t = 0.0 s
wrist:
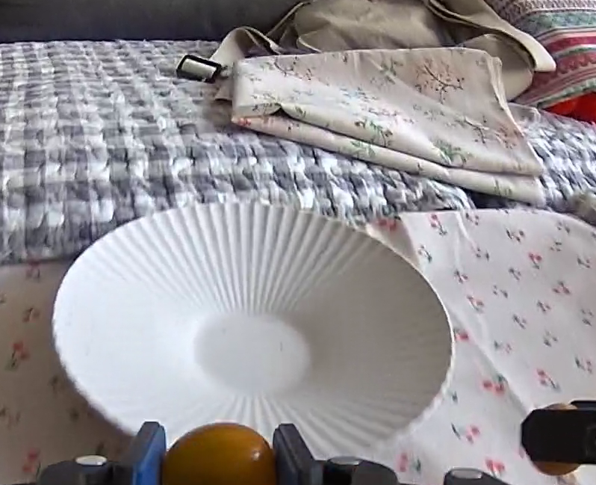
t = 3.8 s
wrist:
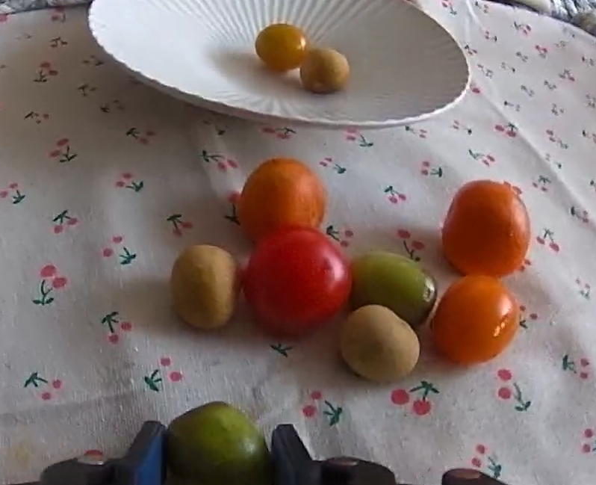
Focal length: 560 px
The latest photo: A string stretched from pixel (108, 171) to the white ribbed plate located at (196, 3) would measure 158 millimetres.
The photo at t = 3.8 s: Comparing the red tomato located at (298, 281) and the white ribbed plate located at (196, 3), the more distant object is the white ribbed plate.
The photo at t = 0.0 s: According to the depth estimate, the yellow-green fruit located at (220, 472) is 129 millimetres from the camera.
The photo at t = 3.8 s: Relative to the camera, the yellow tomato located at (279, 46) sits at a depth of 313 millimetres.
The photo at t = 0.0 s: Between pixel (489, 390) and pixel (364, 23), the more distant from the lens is pixel (364, 23).
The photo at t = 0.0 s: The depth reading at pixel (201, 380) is 288 millimetres.
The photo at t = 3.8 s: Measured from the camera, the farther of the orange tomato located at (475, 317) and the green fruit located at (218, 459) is the orange tomato.
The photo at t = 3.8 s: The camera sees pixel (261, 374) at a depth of 186 millimetres.
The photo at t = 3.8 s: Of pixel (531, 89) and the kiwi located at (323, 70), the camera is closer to the kiwi located at (323, 70).
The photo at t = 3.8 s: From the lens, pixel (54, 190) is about 230 millimetres away.
